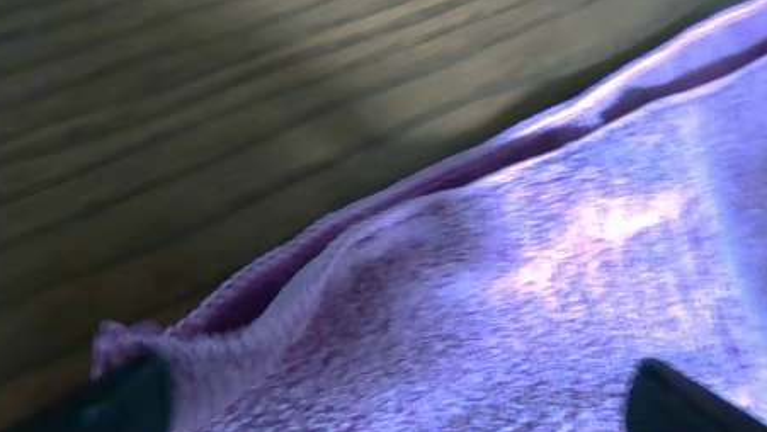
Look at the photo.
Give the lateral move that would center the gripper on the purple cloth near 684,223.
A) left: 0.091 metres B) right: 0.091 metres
B)
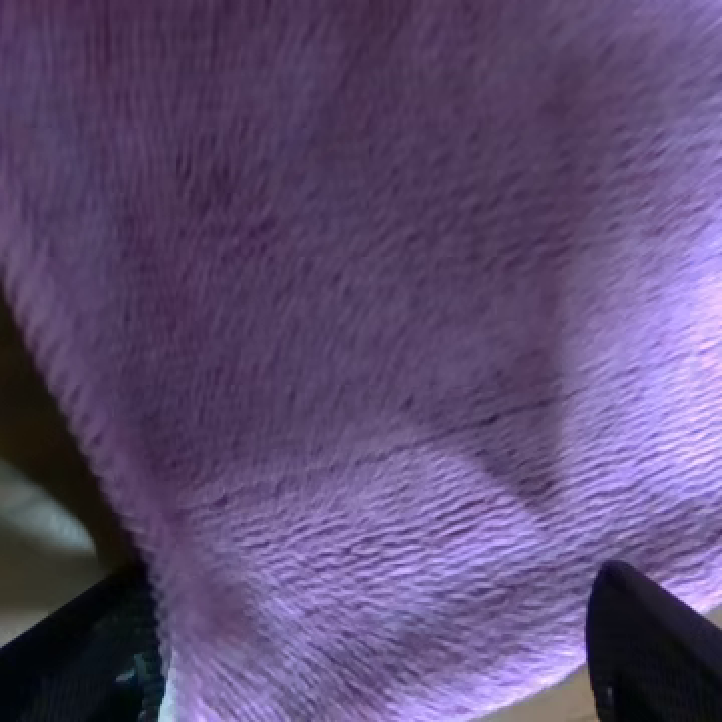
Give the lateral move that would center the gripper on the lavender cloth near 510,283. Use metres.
right: 0.020 metres
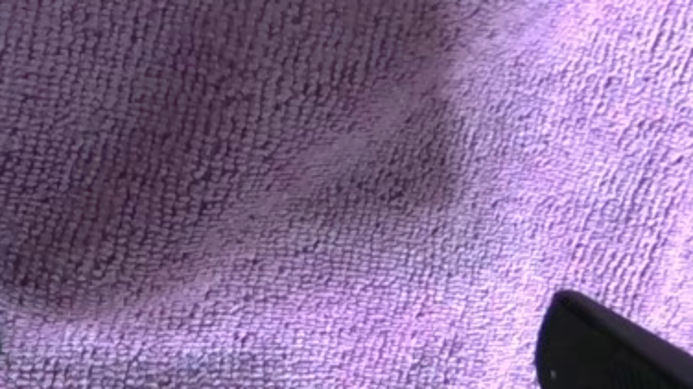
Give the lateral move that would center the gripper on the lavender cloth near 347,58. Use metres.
right: 0.017 metres
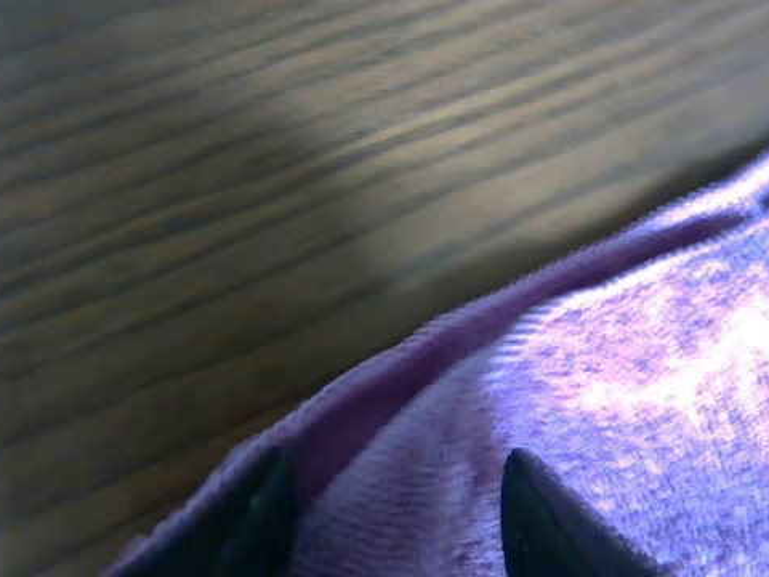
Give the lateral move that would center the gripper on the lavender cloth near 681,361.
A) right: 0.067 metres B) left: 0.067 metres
A)
